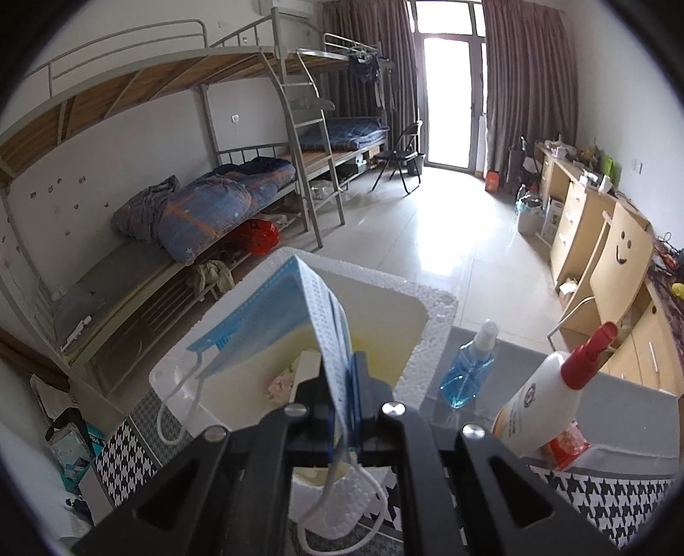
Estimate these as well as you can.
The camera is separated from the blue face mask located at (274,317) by 0.131 m.
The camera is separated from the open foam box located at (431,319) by 0.166 m.
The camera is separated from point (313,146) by 2.582 m.
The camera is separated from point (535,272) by 1.523 m.
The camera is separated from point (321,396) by 0.082 m.
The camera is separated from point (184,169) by 1.814 m.
